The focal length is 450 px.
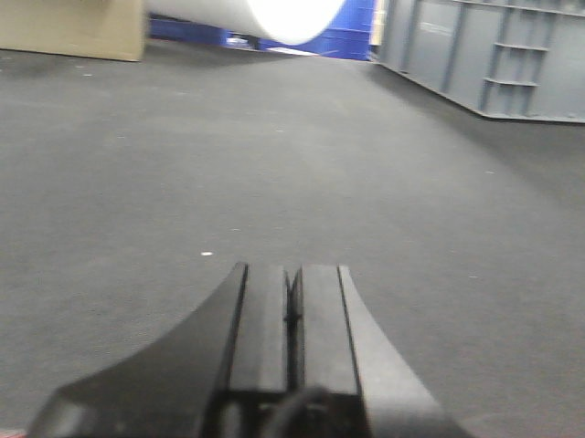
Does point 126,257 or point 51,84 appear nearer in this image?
point 126,257

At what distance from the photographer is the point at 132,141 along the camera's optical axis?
587 millimetres

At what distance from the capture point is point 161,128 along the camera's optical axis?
0.647 metres

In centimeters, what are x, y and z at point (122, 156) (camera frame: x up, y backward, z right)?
(4.7, -53.8, -18.8)

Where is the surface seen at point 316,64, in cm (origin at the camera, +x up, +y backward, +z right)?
(37.1, -127.3, 10.1)

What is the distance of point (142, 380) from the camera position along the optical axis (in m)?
0.067

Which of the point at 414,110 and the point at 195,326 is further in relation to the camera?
the point at 414,110

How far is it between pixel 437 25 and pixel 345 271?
109.1 centimetres

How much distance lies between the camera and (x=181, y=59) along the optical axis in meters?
1.135

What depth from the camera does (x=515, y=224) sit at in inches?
19.01

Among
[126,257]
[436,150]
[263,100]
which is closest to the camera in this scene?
[126,257]

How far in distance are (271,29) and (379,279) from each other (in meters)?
0.963

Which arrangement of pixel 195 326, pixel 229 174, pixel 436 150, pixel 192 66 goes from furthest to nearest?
pixel 192 66 > pixel 436 150 > pixel 229 174 > pixel 195 326

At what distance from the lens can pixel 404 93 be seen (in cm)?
103.1

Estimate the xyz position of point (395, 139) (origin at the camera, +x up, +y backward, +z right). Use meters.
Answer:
(0.090, -0.717, 0.182)

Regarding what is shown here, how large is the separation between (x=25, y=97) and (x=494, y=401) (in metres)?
0.747

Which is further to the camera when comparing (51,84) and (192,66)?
(192,66)

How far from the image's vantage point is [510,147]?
737 millimetres

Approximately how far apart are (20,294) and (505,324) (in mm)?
342

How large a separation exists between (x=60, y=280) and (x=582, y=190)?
61.8cm

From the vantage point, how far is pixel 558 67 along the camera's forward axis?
33.63 inches

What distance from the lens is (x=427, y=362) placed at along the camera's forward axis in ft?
0.952
